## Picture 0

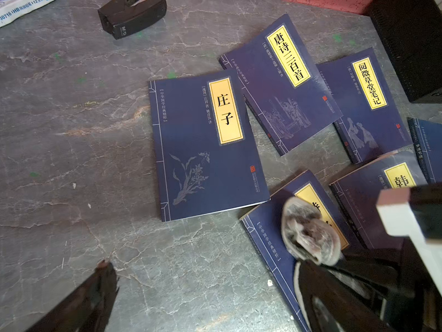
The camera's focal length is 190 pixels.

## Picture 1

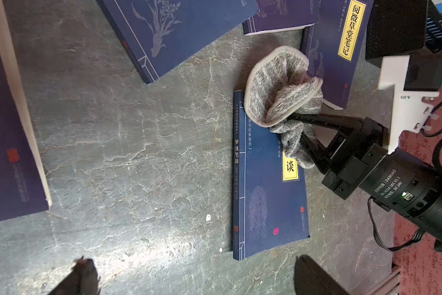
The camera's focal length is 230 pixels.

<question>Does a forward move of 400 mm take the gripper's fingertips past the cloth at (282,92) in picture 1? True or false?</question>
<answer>True</answer>
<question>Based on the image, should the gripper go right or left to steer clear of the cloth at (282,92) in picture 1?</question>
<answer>left</answer>
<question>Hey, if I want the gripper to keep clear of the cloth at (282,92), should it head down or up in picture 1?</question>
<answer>down</answer>
